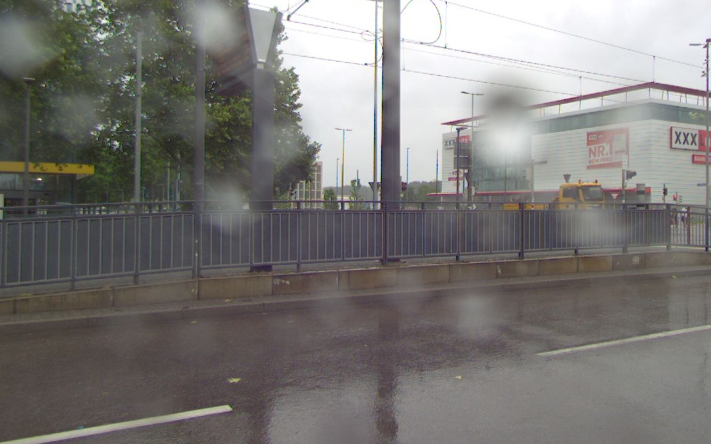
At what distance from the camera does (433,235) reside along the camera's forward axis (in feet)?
32.0

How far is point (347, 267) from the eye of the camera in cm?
881

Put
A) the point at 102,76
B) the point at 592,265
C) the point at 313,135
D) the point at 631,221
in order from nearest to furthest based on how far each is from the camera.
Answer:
the point at 592,265, the point at 631,221, the point at 102,76, the point at 313,135

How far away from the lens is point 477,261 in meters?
10.1

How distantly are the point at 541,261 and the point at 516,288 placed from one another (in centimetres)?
132

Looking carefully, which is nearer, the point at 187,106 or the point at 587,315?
the point at 587,315

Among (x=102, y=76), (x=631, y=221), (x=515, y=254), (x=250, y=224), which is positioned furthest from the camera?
(x=102, y=76)

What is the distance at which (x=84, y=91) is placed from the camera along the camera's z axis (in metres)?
32.1

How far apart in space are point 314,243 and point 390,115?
2436mm

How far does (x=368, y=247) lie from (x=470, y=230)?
2027 mm

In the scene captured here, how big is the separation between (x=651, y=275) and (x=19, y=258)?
10386 millimetres

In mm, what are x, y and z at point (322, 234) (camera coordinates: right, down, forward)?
(-473, 167, 8724)

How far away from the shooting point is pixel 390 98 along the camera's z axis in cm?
969

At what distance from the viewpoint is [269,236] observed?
8.42m

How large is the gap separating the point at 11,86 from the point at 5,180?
19562 millimetres

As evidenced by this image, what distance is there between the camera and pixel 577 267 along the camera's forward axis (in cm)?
1116

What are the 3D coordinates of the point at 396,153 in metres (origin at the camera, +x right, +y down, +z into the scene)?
(0.66, -1.05, 9.76)

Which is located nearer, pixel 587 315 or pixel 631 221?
pixel 587 315

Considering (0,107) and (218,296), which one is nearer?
(218,296)

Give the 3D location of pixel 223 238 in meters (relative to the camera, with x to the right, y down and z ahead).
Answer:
(-1.73, 0.21, 8.05)

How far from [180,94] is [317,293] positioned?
29.1 meters

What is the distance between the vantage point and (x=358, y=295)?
8.40 m

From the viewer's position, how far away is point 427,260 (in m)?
9.52
